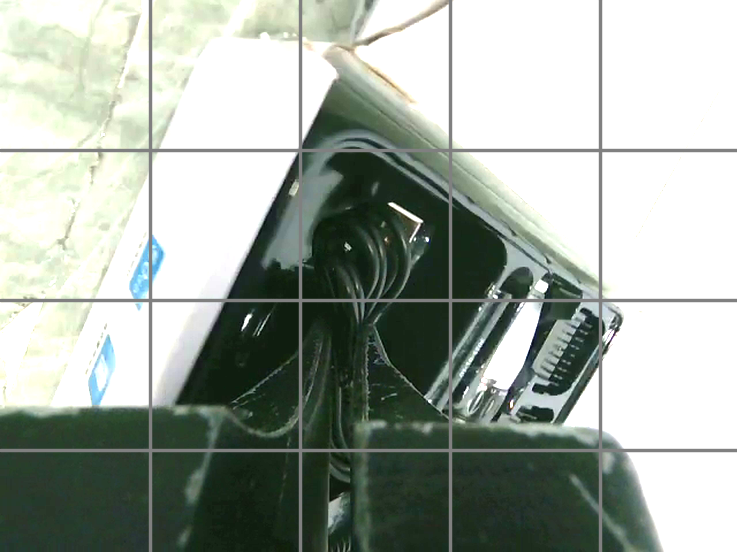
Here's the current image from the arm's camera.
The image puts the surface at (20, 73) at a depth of 10.2 cm.
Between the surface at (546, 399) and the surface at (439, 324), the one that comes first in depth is the surface at (439, 324).
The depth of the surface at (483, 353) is 19.1 cm.
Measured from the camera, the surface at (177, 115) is 12.3 cm away.
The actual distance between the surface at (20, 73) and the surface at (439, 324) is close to 14.4 cm.
